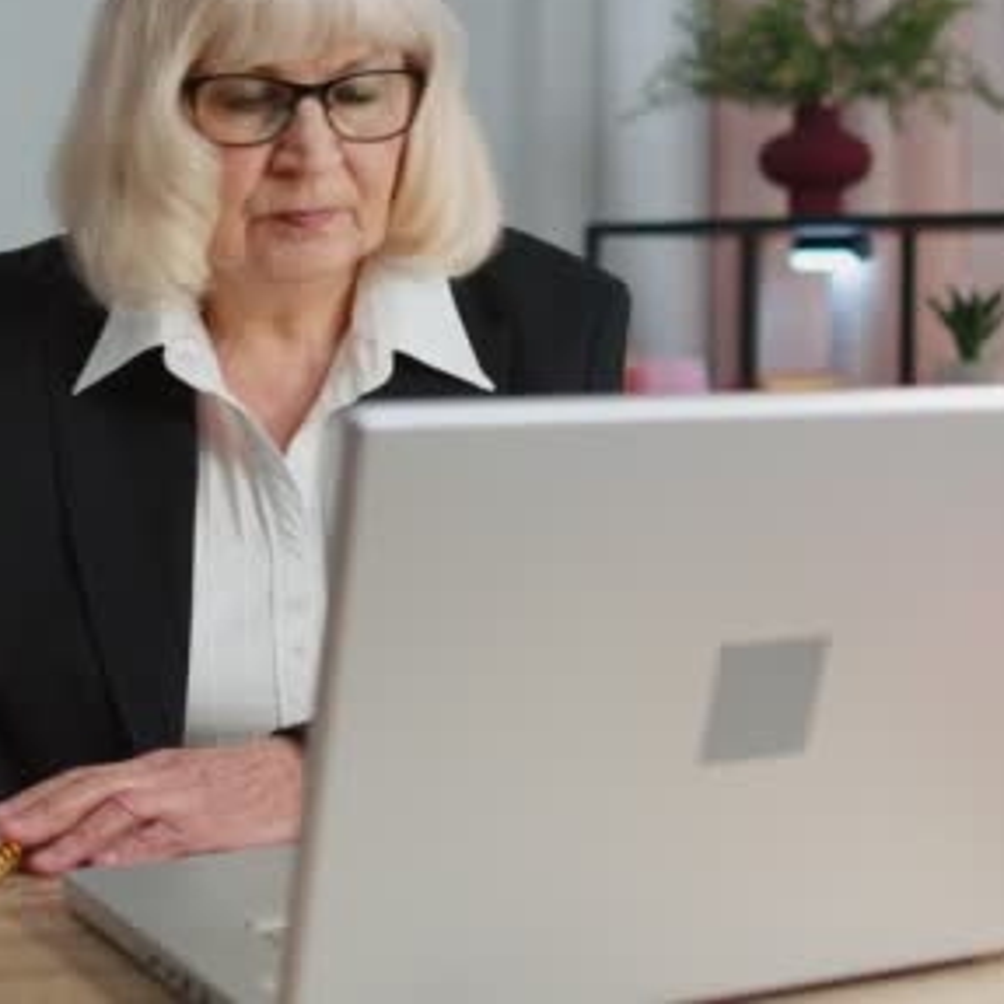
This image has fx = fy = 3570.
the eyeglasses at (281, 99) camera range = 80.3 in
